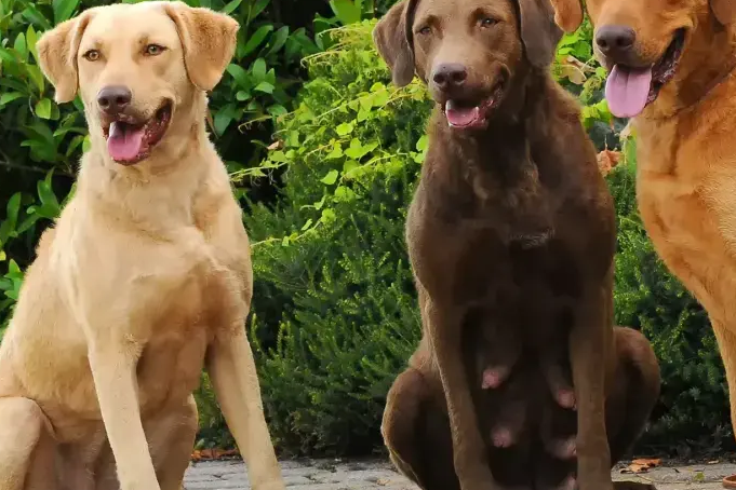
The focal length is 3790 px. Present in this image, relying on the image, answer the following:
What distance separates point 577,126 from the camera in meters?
11.5

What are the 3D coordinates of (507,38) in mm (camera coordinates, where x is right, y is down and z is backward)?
(413, -614, -11240)

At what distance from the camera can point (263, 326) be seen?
53.2ft

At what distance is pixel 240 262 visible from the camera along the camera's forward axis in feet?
36.7

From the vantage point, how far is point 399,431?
38.7 feet

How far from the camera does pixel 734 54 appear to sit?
419 inches

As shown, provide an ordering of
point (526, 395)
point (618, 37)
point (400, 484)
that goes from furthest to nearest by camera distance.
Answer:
point (400, 484) → point (526, 395) → point (618, 37)

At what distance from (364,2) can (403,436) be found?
5705 millimetres

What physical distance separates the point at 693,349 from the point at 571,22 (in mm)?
3454

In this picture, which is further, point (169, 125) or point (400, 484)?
point (400, 484)

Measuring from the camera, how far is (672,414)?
14.3m

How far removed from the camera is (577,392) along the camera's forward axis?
37.7 ft

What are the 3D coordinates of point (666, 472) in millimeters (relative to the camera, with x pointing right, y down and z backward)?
(1094, 835, -13910)

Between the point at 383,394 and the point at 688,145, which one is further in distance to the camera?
the point at 383,394

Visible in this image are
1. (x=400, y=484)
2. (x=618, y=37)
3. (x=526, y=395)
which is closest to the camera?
(x=618, y=37)

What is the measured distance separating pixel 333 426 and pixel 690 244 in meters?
4.66

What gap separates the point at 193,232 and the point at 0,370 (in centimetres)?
113

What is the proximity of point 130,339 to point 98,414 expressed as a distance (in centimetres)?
65

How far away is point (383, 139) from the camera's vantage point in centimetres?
1602

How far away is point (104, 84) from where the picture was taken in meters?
10.6

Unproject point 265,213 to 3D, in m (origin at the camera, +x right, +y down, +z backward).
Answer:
(-0.44, -0.14, -16.47)

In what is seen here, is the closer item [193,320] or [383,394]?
[193,320]

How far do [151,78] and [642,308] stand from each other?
4127 millimetres
